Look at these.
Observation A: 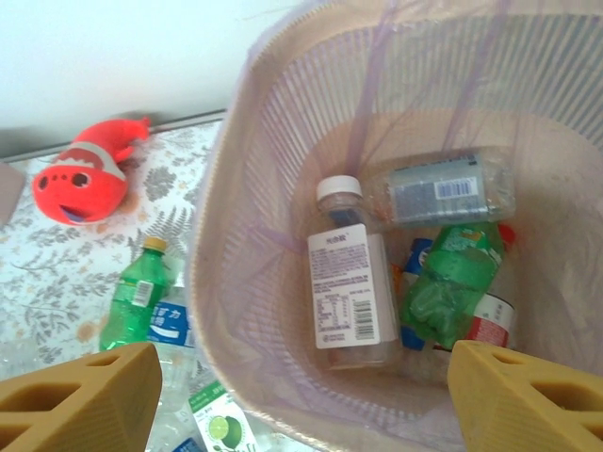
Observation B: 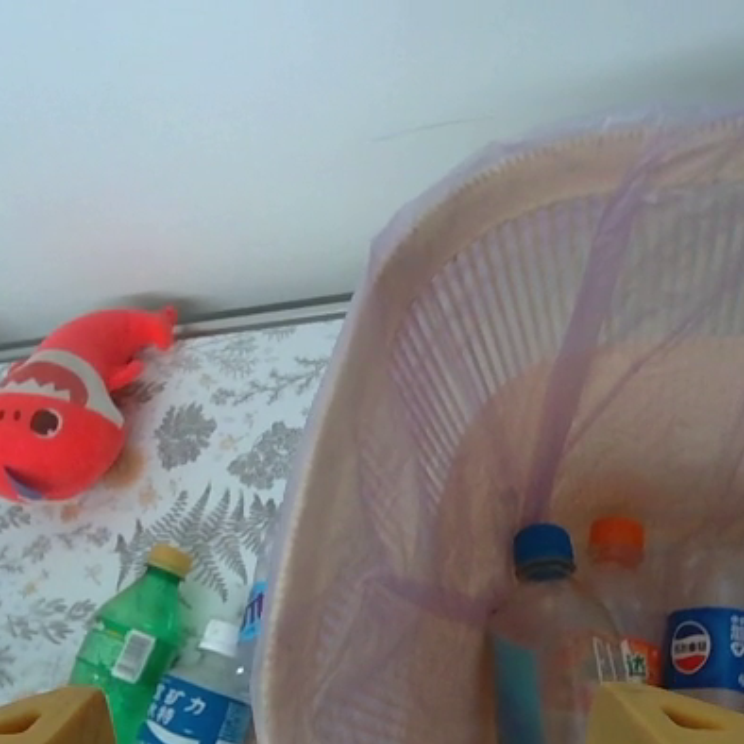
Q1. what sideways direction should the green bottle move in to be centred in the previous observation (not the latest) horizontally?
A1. left

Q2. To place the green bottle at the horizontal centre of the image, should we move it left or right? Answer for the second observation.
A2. right

